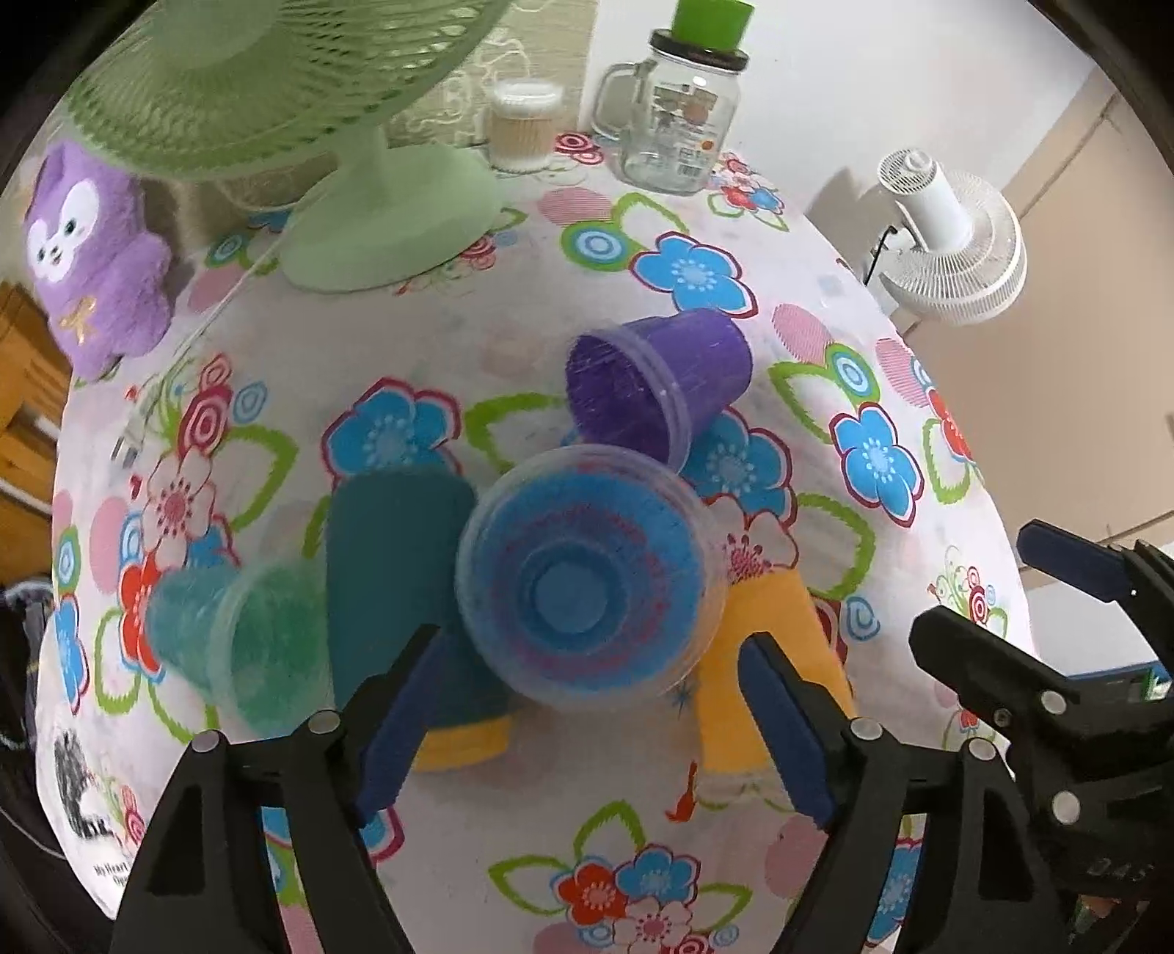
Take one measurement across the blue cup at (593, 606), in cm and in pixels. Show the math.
True span ≈ 7.4 cm
Endpoints: (575, 443), (604, 703)
Span in the image = √((604 − 575)² + (703 − 443)²) = 262 px
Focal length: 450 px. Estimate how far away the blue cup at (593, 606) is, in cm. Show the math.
Distance from the camera = focal length × true span / span in the image = 450 × 7.4 / 262 = 12.7 cm
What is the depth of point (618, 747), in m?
0.182
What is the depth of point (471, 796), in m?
0.166
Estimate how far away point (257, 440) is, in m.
0.198
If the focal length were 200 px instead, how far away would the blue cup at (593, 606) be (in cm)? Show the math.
Distance from the camera = focal length × true span / span in the image = 200 × 7.4 / 262 = 5.6 cm
